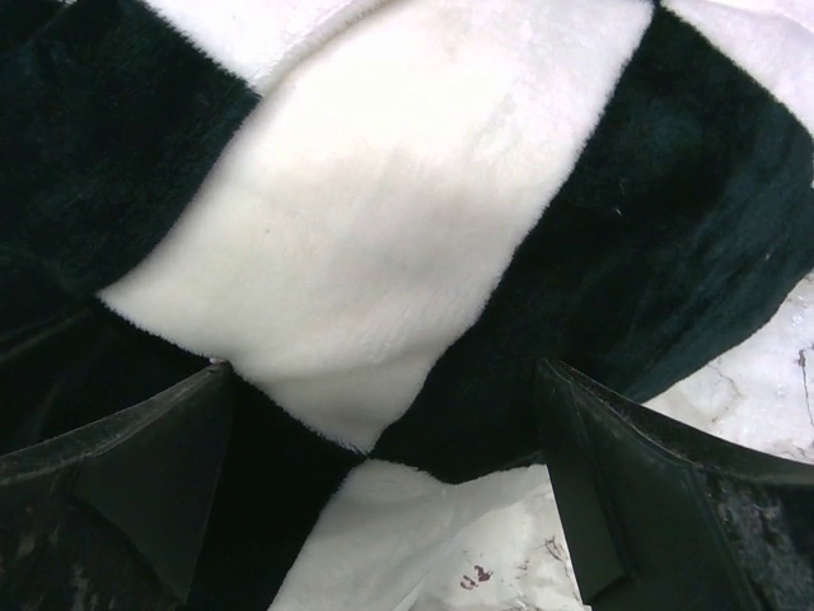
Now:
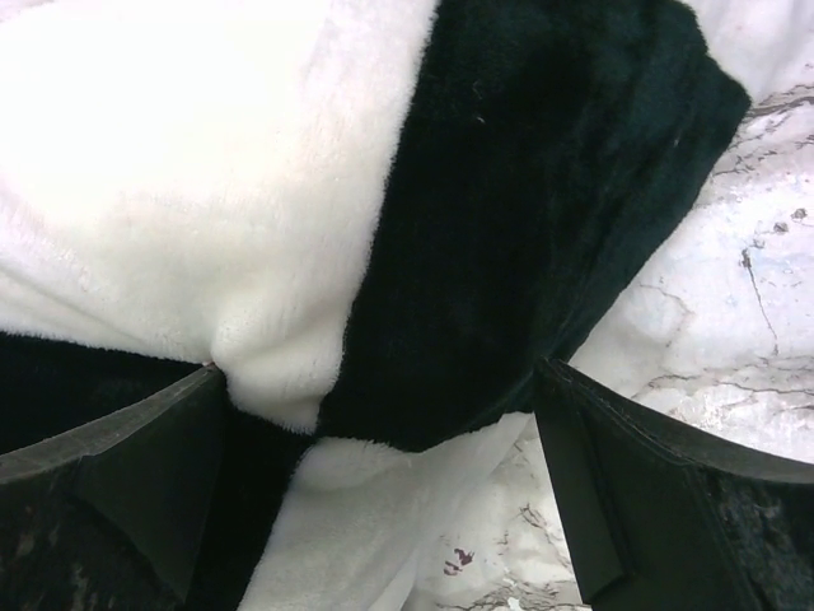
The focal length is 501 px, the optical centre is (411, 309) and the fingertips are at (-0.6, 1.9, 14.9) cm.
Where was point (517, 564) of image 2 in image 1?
[531, 589]
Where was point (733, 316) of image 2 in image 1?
[779, 406]
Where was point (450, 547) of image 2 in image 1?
[471, 563]
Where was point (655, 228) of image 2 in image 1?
[732, 332]
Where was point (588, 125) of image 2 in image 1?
[706, 231]
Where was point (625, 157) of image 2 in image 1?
[724, 262]
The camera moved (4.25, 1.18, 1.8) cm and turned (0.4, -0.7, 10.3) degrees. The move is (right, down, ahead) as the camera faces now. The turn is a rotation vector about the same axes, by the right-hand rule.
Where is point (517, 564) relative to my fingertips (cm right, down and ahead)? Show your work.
In image 1: (531, 589)
Lens distortion: small
Corrected for the turn = (531, 589) rotated by (-0.4, 0.7, -10.3) degrees = (587, 568)
Disparity in x = 587 − 517 = 70 px
Pixels from centre = 587 − 411 = 176 px
Depth = (focal length × move right − pixels from centre × move ahead) / disparity = (501 × 4.25 − 176 × 1.8) / 70 = (2129.25 − 316.8) / 70 = 1812.45 / 70 = 25.9 cm
Right of the camera ≈ 5.5 cm
Down from the camera ≈ 13.4 cm
From the fingertips = (right, down, depth) − fingertips = (5.5, 13.4, 25.9) − (-0.6, 1.9, 14.9) = (6.1, 11.5, 11.0) cm
If I closed now, would that point be between the fingertips? no
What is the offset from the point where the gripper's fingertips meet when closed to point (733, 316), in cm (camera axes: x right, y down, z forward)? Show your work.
In image 1: (779, 406)
Lens distortion: small
Corrected for the turn = (779, 406) rotated by (-0.4, 0.7, -10.3) degrees = (801, 342)
Disparity in x = 801 − 733 = 68 px
Pixels from centre = 801 − 411 = 390 px
Depth = (focal length × move right − pixels from centre × move ahead) / disparity = (501 × 4.25 − 390 × 1.8) / 68 = (2129.25 − 702) / 68 = 1427.25 / 68 = 21.0 cm
Right of the camera ≈ 13.7 cm
Down from the camera ≈ 0.3 cm
From the fingertips = (right, down, depth) − fingertips = (13.7, 0.3, 21.0) − (-0.6, 1.9, 14.9) = (14.3, -1.6, 6.1) cm
If I closed now, would that point be between the fingertips? no
